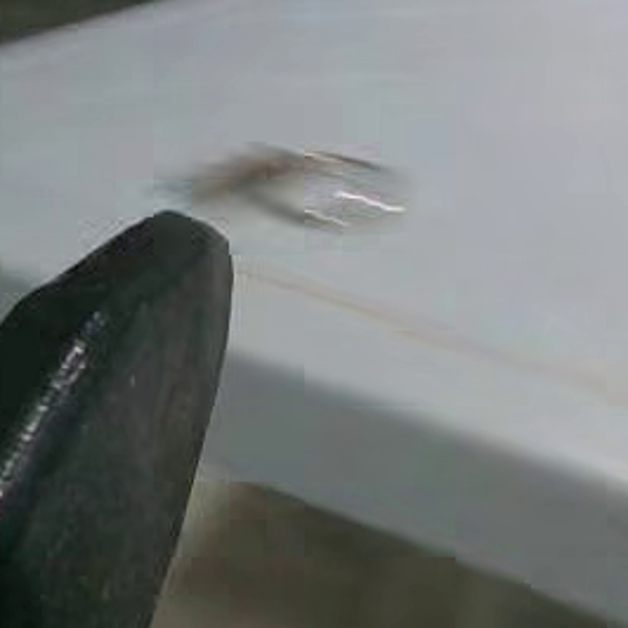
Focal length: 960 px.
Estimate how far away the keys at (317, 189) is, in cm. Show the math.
Actual size ~ 7.3 cm
Endpoints: (184, 173), (407, 200)
Size in pixels = sqrt((407 - 184)**2 + (200 - 173)**2) = 225 px
Depth = focal length * actual size / size in pixels = 960 * 7.3 / 225 = 31.1 cm
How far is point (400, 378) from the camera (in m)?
0.225
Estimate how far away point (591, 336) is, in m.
0.252
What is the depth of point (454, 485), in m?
0.211
